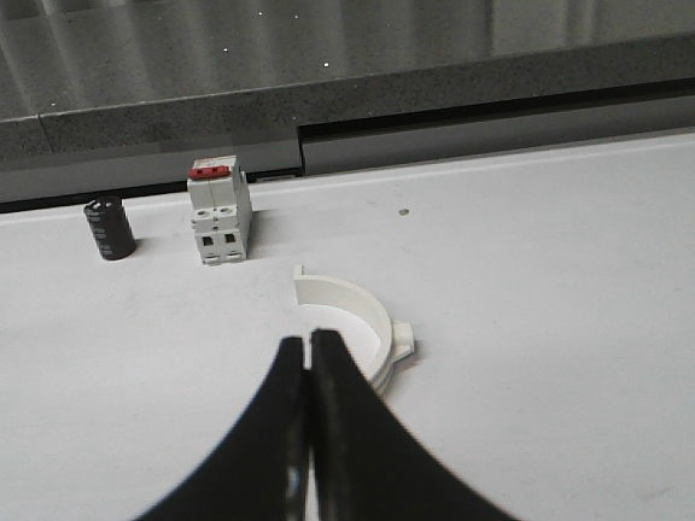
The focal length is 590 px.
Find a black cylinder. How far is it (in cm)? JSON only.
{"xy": [104, 212], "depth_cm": 47.7}
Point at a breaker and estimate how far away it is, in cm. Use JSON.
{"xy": [218, 189], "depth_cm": 45.4}
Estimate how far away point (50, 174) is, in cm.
58.8
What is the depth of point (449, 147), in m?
0.576
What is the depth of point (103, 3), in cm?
109.3
